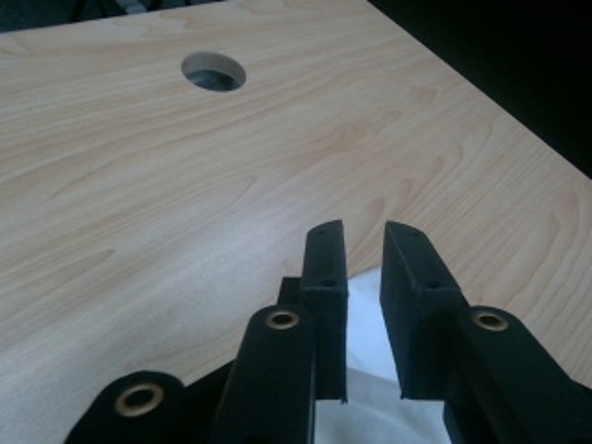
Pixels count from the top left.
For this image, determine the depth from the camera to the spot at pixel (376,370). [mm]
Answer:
207 millimetres.
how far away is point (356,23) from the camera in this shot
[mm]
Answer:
430 millimetres.
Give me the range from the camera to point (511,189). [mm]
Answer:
333 millimetres.
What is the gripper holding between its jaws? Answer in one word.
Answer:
Nothing
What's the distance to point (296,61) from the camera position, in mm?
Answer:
359 millimetres.
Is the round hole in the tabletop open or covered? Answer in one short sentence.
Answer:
The round hole is open.
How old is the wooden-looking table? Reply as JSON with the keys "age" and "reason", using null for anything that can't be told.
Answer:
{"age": null, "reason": "The photo doesn't show how old the table is."}
